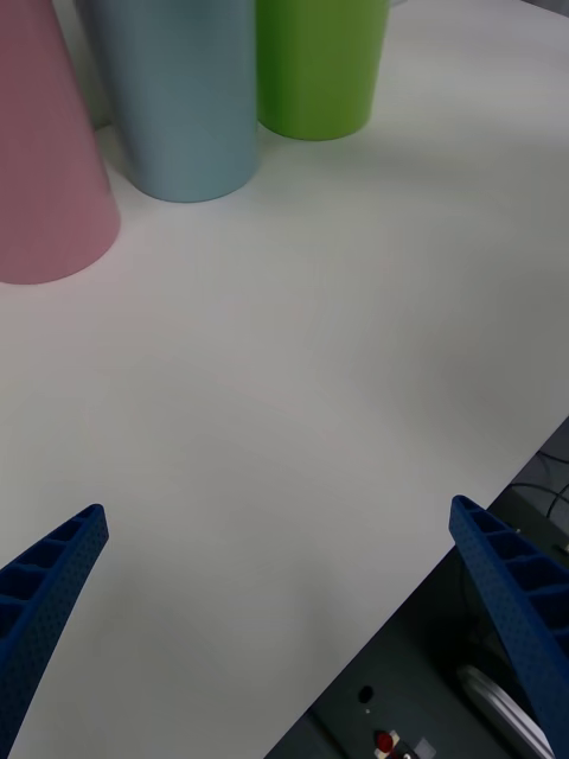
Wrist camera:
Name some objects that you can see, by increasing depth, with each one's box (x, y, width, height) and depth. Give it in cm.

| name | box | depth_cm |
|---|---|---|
| pink cup | [0, 0, 120, 283] | 39.1 |
| blue cup | [76, 0, 181, 202] | 39.1 |
| green cup | [257, 0, 133, 140] | 48.7 |

